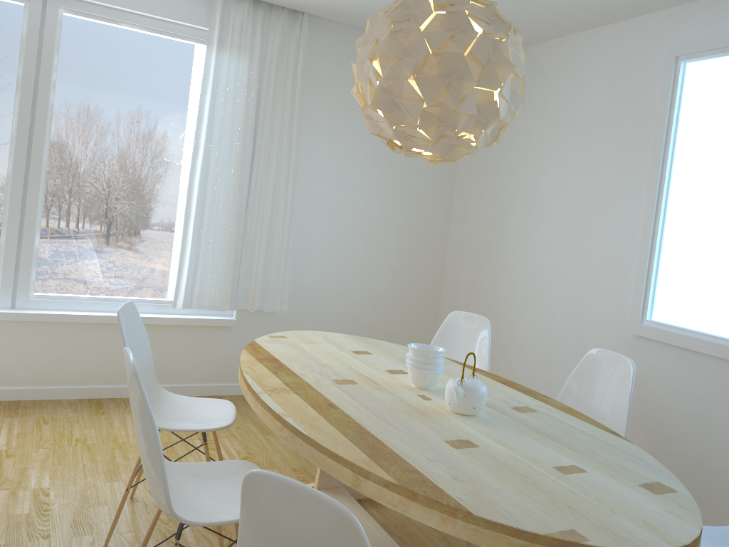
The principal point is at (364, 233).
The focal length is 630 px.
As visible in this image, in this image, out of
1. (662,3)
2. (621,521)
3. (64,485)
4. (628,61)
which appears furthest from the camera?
(628,61)

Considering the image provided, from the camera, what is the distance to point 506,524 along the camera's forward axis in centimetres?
140

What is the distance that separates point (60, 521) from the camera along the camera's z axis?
8.33 ft

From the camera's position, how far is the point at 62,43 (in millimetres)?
3861

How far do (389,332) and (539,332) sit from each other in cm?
128

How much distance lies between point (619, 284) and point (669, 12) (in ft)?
5.04

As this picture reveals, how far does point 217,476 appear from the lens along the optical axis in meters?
2.08

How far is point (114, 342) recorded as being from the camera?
406 centimetres

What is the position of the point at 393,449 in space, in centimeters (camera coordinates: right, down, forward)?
(8, 61, 178)

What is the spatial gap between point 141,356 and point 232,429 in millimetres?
1287

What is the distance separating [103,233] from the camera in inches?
160

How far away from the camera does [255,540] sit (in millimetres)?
1179

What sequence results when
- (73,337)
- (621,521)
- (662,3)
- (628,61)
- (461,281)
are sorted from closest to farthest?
1. (621,521)
2. (662,3)
3. (628,61)
4. (73,337)
5. (461,281)

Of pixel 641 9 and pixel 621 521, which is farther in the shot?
pixel 641 9

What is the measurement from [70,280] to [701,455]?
371cm

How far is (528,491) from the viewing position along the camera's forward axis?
1.60 m

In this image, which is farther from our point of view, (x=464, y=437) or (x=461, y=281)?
(x=461, y=281)

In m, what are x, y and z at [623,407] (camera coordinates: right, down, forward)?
(1.09, 0.73, 2.65)

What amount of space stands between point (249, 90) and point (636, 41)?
2433 mm

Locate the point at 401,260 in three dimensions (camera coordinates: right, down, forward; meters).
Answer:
(0.29, 0.21, 4.97)

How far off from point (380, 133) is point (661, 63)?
2090 mm

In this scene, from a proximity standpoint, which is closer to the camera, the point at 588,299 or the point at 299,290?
the point at 588,299

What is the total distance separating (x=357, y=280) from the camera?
4807mm
